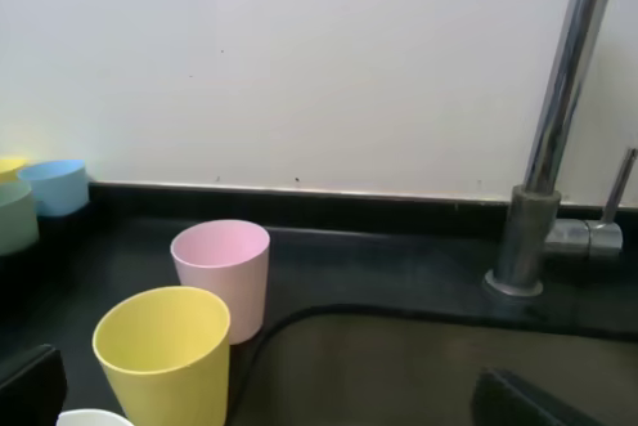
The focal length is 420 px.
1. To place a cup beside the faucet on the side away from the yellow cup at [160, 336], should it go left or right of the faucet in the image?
right
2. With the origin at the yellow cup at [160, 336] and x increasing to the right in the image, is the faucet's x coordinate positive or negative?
positive
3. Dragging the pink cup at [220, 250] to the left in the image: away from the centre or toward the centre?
away from the centre
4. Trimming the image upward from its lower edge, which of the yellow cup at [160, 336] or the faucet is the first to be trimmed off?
the yellow cup
